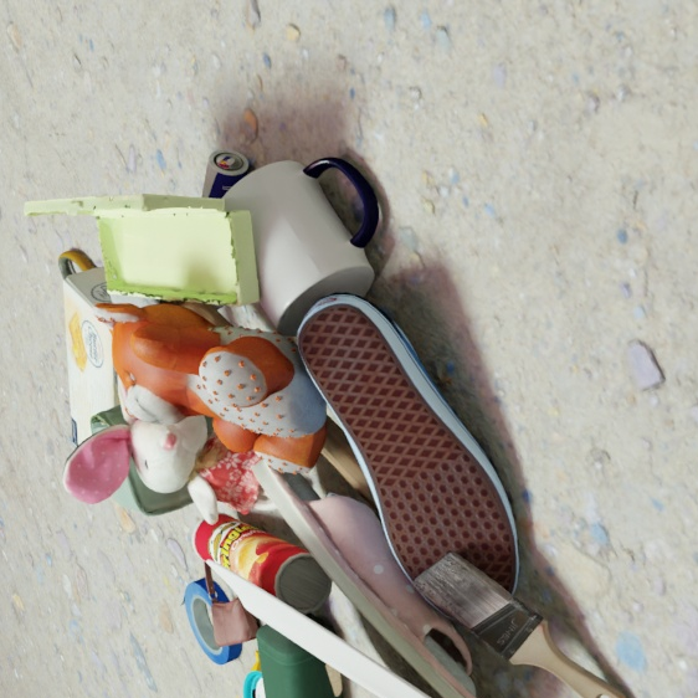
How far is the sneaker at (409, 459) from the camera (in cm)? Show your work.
Opposite edges: (366, 299), (504, 587)
True size across the view ≈ 21.8 cm
Apparent size = sqrt((504 - 366)^2 + (587 - 299)^2) = 319 px
Focal length ≈ 1140 px
Distance = focal length * true size / apparent size = 1140 * 21.8 / 319 = 77.9 cm
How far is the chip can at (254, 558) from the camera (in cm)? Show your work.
Opposite edges: (199, 524), (329, 595)
True size across the view ≈ 13.1 cm
Apparent size = sqrt((329 - 199)^2 + (595 - 524)^2) = 148 px
Distance = focal length * true size / apparent size = 1140 * 13.1 / 148 = 100.9 cm
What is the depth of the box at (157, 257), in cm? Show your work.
Opposite edges: (24, 212), (252, 223)
True size across the view ≈ 16.6 cm
Apparent size = sqrt((252 - 24)^2 + (223 - 212)^2) = 228 px
Distance = focal length * true size / apparent size = 1140 * 16.6 / 228 = 83.0 cm
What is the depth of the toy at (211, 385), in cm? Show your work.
Opposite edges: (97, 316), (324, 405)
True size across the view ≈ 17.7 cm
Apparent size = sqrt((324 - 97)^2 + (405 - 316)^2) = 244 px
Distance = focal length * true size / apparent size = 1140 * 17.7 / 244 = 82.7 cm
